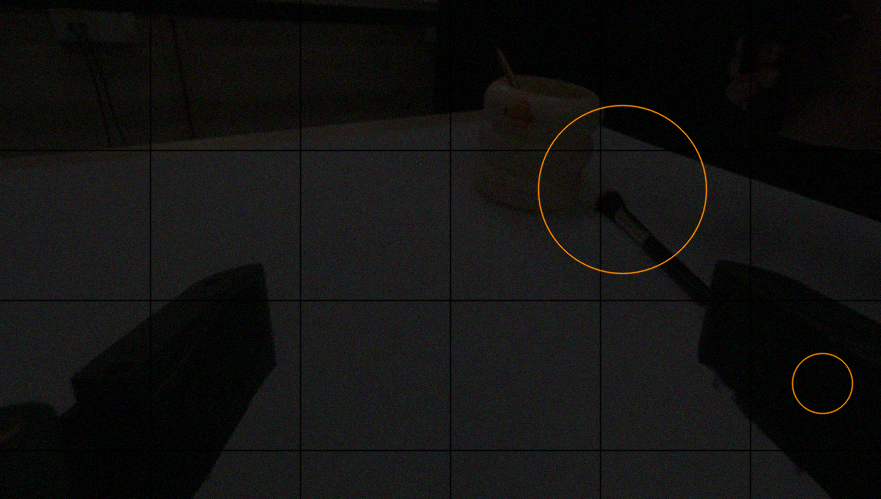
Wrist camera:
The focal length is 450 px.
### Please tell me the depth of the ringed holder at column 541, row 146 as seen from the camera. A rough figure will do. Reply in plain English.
Looks like 36 centimeters.

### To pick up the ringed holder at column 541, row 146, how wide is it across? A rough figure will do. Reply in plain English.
Best guess: 10 centimeters.

